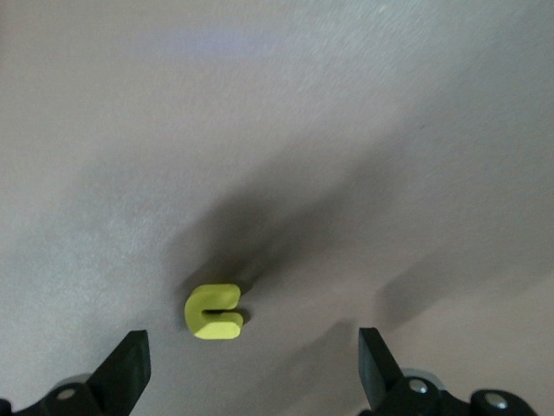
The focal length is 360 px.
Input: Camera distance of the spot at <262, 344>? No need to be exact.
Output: Somewhere near 7 in.
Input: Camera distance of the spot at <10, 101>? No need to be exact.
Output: Somewhere near 6 in.
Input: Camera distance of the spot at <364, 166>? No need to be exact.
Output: Somewhere near 6 in.
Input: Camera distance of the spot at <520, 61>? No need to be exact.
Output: Somewhere near 5 in.
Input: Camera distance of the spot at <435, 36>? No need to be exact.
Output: Somewhere near 5 in.
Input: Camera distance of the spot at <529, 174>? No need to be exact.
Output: Somewhere near 6 in.
